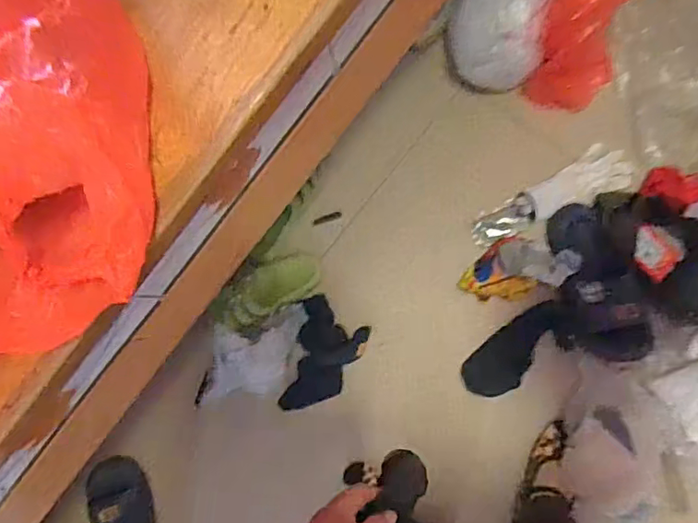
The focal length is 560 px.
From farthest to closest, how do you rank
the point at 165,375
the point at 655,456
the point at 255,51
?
the point at 165,375 → the point at 655,456 → the point at 255,51

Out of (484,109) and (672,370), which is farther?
(484,109)

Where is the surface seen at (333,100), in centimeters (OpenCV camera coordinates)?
(-3.1, -31.2, 107.8)

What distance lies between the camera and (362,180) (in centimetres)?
110.9

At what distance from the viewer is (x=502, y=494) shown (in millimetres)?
1009

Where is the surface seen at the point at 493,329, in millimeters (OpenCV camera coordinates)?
(269, 126, 1042)

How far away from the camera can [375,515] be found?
1.690 feet

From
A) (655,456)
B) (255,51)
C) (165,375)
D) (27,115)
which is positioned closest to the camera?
(27,115)

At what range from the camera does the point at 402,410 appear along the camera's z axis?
3.462 feet

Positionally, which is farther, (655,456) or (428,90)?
(428,90)

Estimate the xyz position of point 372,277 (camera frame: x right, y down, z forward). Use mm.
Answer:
(45, 31, 1068)

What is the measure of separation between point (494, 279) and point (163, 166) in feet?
2.54

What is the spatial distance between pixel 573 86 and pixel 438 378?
60.5 cm

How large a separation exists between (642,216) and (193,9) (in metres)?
0.88

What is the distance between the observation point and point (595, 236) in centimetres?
101.4

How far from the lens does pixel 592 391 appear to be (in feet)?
3.21

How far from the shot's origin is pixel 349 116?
1096mm

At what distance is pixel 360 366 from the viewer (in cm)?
106.5

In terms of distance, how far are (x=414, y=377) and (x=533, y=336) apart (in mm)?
232

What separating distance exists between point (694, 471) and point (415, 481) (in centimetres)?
62.6

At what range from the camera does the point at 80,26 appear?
33.1 centimetres

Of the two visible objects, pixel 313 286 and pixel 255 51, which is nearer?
pixel 255 51

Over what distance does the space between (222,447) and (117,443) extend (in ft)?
0.65
